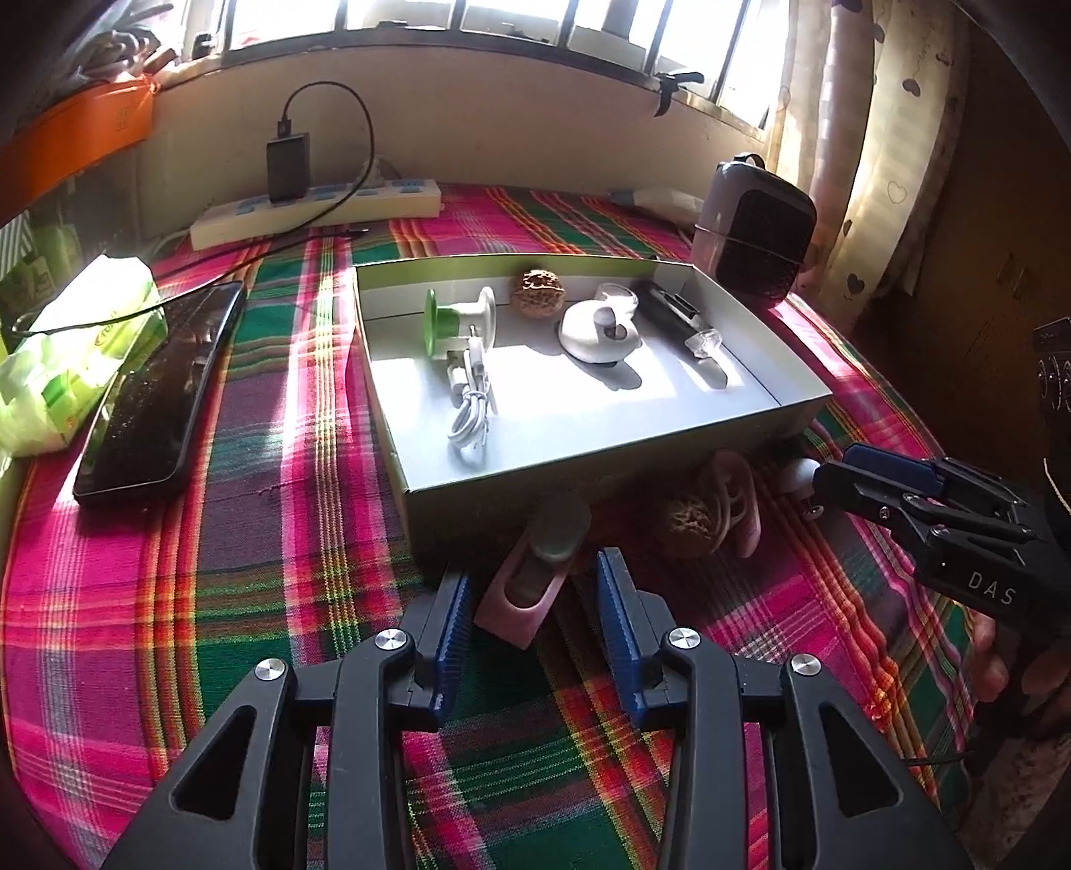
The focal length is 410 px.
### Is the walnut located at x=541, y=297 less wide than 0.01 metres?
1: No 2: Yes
1

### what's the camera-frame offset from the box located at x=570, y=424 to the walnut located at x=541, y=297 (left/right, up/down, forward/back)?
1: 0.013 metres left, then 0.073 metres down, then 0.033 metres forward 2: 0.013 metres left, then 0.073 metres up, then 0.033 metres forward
2

